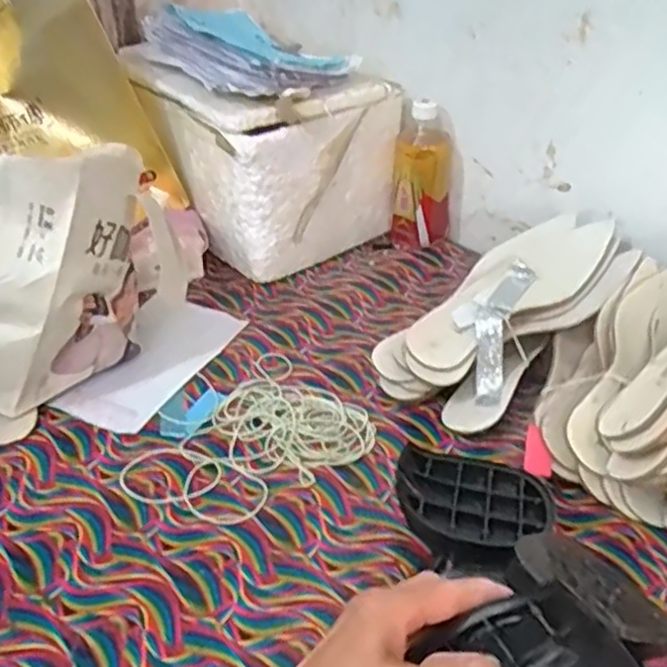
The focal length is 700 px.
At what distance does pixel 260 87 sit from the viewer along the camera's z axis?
77.4cm

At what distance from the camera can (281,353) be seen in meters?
0.754

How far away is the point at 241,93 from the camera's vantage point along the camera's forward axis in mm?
787

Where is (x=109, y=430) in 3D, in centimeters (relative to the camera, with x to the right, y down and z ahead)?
(-21.0, 9.2, 65.4)

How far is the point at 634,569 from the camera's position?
52.7 cm

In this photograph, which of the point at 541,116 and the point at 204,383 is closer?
the point at 204,383

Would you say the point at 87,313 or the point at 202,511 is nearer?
the point at 202,511

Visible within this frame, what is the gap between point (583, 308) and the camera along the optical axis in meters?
0.709

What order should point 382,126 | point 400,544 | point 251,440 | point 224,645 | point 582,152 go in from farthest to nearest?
point 382,126 → point 582,152 → point 251,440 → point 400,544 → point 224,645

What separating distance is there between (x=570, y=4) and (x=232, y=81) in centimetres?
37.7

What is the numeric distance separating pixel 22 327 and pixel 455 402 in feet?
1.331

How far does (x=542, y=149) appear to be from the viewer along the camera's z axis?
0.817 metres

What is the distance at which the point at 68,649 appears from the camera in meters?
0.479

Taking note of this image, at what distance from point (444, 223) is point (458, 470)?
460mm

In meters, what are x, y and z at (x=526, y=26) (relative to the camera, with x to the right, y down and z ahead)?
(0.220, -0.349, 0.790)

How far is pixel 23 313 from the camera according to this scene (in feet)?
2.037

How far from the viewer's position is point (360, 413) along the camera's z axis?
2.204ft

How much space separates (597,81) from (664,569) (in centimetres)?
50.1

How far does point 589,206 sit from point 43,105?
669 millimetres

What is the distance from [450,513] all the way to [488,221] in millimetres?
491

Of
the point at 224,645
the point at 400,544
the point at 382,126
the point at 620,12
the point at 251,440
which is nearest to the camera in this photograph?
the point at 224,645

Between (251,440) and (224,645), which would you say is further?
(251,440)

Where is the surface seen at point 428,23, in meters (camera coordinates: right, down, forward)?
(0.121, -0.392, 0.880)
